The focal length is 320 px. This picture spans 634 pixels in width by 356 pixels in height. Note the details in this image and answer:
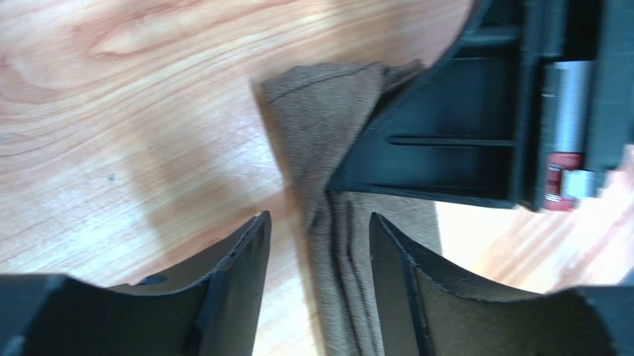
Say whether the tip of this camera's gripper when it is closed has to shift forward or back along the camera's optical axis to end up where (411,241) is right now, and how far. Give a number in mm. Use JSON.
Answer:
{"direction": "back", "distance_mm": 39}

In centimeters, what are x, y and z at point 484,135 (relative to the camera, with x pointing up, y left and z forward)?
(1.8, -6.4, 12.5)

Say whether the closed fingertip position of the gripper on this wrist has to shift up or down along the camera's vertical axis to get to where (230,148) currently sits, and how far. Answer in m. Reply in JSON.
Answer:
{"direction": "up", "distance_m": 0.034}

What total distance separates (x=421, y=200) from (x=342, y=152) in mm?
82

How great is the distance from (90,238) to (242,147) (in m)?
0.072

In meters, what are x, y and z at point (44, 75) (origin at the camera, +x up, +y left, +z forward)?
(0.039, 0.101, 0.116)

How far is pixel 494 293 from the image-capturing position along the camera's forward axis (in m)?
0.064

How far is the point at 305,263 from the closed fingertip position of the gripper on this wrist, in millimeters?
36

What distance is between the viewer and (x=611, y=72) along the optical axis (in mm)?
95

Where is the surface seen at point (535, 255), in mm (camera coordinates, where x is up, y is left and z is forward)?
(-63, -180, 268)

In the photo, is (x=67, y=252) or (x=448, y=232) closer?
(x=67, y=252)

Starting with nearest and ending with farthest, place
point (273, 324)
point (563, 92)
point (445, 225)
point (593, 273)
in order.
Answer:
point (563, 92), point (273, 324), point (445, 225), point (593, 273)

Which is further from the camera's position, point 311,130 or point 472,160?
point 311,130

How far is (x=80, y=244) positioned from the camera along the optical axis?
12.7 centimetres

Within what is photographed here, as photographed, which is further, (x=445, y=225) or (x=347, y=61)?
(x=445, y=225)

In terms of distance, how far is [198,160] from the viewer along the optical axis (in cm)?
14.3

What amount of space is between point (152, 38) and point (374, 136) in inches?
3.93

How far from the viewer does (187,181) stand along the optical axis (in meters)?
0.142

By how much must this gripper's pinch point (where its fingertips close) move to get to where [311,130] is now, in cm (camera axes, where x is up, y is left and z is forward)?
(4.3, 0.4, 0.5)

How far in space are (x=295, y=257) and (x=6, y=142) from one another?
0.126m

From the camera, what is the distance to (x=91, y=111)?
0.406ft

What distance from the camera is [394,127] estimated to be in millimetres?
136

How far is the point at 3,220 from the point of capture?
4.56 inches

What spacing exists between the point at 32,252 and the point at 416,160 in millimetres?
154

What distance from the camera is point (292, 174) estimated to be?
162mm

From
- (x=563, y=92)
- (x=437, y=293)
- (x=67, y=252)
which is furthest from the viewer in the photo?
(x=67, y=252)

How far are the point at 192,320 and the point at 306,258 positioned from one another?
0.116m
